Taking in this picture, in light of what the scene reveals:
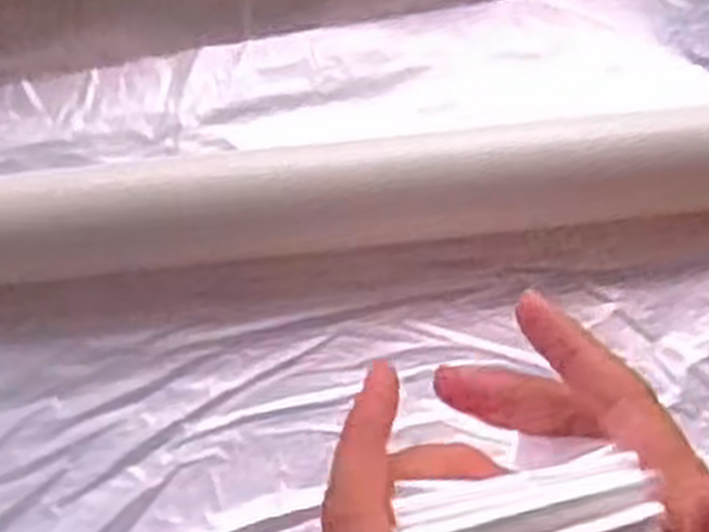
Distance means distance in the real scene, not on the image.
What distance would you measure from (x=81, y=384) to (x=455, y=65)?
0.616ft

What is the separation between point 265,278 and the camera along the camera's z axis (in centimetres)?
41.2

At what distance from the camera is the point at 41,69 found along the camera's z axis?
0.460m

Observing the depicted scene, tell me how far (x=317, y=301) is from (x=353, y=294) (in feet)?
0.043

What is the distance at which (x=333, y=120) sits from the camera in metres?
0.438

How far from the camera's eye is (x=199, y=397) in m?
0.396

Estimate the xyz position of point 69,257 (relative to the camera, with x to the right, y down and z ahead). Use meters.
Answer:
(-0.102, -0.003, 0.409)

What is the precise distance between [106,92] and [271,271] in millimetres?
106

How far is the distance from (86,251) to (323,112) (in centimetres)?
10.5

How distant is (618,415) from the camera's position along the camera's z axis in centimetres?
30.5

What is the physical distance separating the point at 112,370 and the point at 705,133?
0.750ft

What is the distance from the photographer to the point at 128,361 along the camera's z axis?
1.331ft

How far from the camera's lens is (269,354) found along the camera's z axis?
1.316 feet

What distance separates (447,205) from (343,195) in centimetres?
3.9

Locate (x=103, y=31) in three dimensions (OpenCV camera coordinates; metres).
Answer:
(-0.104, -0.098, 0.467)

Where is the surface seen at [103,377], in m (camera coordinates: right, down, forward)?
(-0.088, 0.039, 0.403)

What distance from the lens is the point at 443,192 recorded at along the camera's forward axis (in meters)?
0.412

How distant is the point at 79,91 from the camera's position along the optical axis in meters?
0.452
